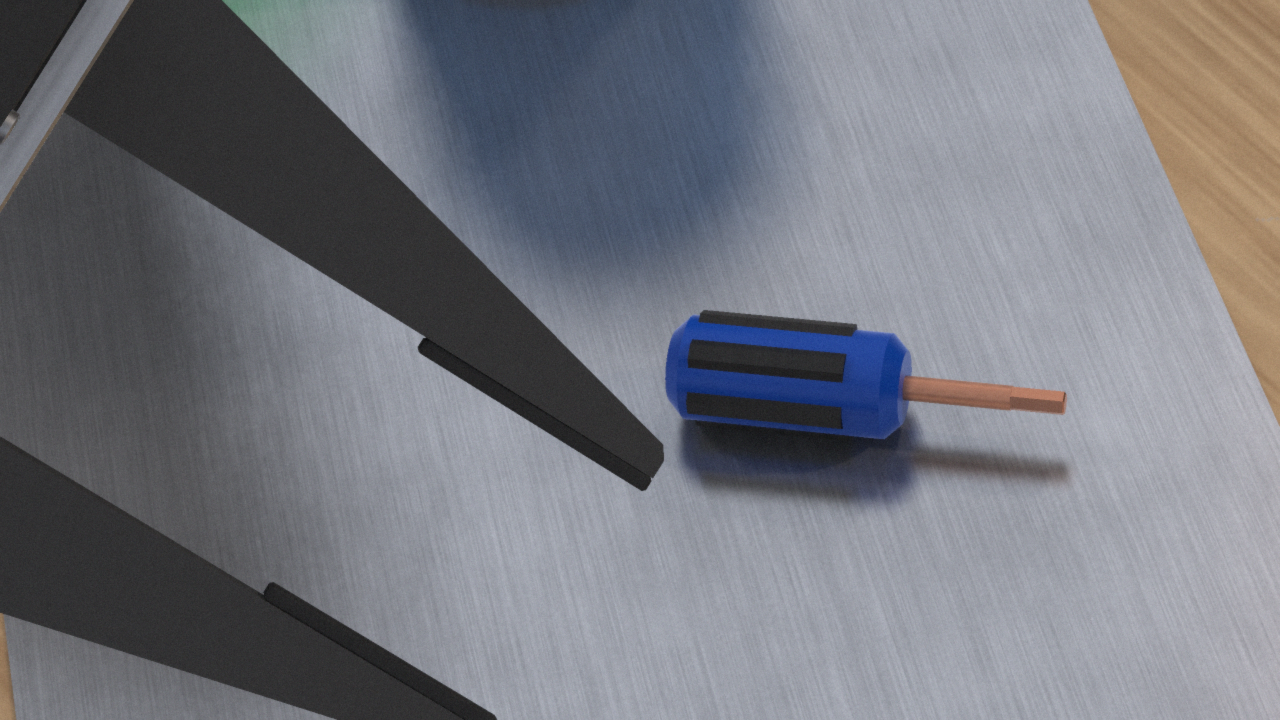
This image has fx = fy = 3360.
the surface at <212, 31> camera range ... 18.8 in.
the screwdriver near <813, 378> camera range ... 24.5 in.
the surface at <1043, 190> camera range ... 26.4 in.
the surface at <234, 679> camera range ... 19.2 in.
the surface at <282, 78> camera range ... 18.9 in.
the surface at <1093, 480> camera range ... 24.5 in.
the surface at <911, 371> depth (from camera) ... 25.0 in.
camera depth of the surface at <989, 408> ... 24.6 in.
